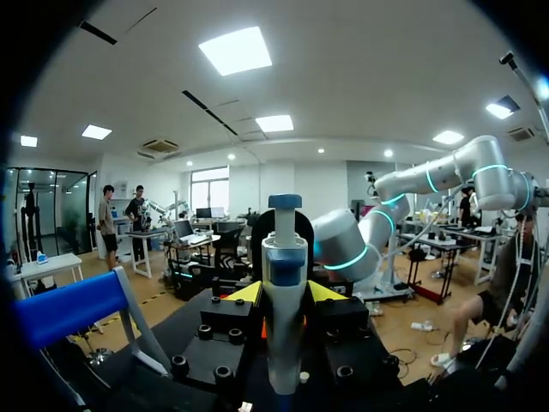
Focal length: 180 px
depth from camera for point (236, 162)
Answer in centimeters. about 527 centimeters
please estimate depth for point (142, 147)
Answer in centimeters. about 303 centimeters
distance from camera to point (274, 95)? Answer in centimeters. about 211 centimeters
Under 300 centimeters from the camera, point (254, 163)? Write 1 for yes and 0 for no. 0
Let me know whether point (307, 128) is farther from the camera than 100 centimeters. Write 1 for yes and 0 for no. 1
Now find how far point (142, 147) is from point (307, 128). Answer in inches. about 145 inches
